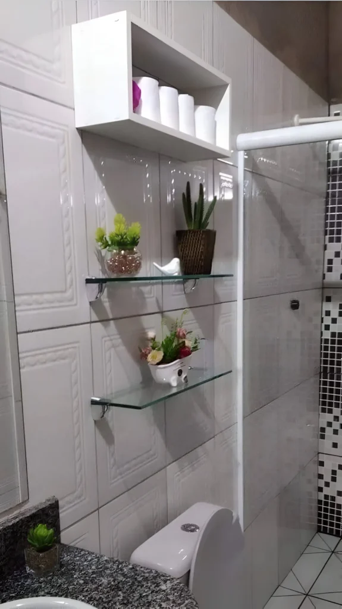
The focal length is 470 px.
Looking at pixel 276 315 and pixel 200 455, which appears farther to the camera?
pixel 276 315

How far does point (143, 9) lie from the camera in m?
1.13

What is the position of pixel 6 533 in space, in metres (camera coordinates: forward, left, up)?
(0.82, 0.29, -0.40)

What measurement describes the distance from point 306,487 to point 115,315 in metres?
1.64

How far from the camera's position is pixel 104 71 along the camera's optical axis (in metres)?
0.90

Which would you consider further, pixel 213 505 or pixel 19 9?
pixel 213 505

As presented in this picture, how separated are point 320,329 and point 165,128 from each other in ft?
5.38

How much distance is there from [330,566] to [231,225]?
5.35ft

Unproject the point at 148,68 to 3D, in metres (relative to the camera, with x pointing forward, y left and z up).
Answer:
(1.13, 0.05, 0.56)

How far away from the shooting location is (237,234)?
1.63 m

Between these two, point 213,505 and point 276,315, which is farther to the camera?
point 276,315

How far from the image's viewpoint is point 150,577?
85cm

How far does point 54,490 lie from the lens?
93 cm

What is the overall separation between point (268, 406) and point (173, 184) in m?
1.01

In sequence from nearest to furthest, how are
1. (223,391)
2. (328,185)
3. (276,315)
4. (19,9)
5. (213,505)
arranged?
(19,9)
(213,505)
(223,391)
(276,315)
(328,185)

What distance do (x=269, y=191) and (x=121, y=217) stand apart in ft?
3.17

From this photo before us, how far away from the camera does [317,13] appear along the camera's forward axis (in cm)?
221

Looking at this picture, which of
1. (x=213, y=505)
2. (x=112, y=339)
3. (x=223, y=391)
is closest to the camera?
(x=112, y=339)

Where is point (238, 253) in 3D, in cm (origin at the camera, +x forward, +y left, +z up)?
(164, -24, 18)

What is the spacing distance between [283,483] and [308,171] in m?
1.37

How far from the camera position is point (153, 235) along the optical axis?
1212 mm

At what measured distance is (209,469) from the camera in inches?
59.7

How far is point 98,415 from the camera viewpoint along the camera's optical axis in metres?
1.03
